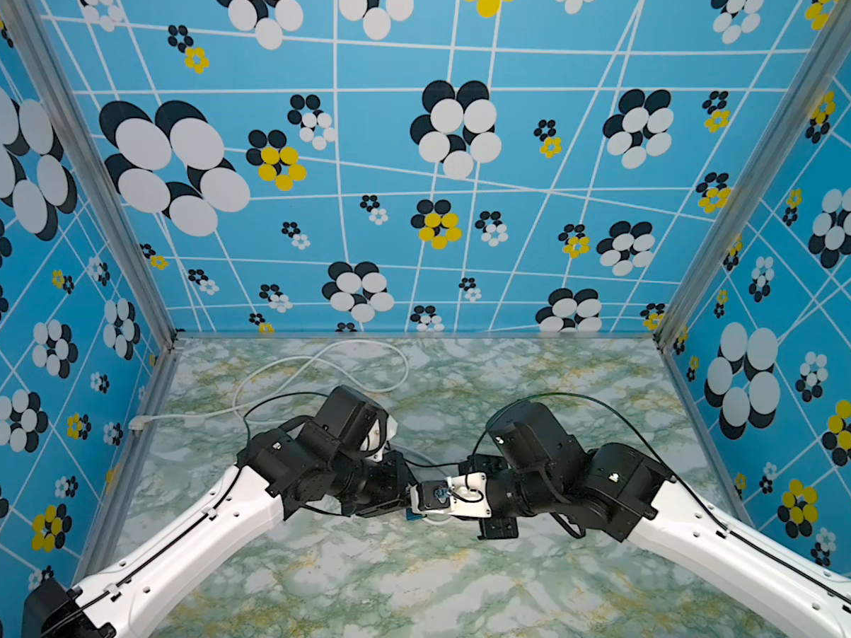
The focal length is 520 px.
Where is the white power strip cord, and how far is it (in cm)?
(136, 424), 108.5 cm
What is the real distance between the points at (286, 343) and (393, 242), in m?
0.35
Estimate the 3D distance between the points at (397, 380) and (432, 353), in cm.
11.8
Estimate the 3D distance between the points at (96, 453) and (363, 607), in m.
0.62
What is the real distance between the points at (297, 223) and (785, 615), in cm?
95.5
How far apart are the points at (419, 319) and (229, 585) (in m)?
0.71
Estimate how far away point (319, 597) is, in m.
0.86
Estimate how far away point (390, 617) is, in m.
0.83
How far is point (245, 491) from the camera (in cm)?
49.8
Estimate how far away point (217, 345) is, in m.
1.21
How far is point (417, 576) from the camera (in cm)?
88.0
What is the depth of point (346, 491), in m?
0.62
